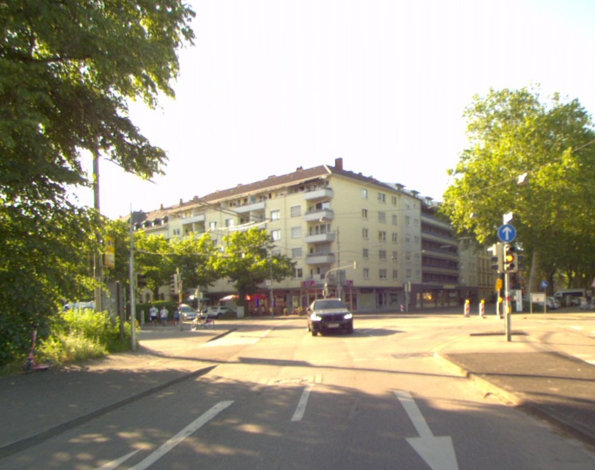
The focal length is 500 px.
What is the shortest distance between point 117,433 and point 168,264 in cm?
6687

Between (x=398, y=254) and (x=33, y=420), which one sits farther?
(x=398, y=254)

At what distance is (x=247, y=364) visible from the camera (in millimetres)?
14677

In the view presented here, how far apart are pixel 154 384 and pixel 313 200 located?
56.5 m

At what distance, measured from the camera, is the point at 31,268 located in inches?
561

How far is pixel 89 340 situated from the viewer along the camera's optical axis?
16.9 metres

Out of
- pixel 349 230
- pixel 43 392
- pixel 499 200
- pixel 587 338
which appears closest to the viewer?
pixel 43 392

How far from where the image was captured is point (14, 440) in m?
6.71

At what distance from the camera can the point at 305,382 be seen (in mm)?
10584

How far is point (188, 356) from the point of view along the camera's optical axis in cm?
1792

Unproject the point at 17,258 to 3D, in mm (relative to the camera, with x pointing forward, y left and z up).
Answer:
(14341, 7049, -735)

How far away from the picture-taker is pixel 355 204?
215 ft

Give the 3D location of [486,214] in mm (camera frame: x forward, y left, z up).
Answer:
(44906, -17533, 1876)

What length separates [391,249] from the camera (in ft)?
239

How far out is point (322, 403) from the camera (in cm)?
809

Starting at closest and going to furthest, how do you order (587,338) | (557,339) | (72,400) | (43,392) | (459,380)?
(459,380) < (72,400) < (43,392) < (557,339) < (587,338)

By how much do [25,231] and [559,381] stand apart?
43.9 feet

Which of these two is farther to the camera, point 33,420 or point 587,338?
point 587,338

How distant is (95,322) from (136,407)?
11918 mm

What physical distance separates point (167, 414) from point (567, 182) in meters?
39.3

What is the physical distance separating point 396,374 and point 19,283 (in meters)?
11.0

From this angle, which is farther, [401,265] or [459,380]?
[401,265]

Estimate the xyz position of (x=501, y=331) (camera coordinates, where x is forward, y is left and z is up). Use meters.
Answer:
(15.02, -6.56, -3.04)
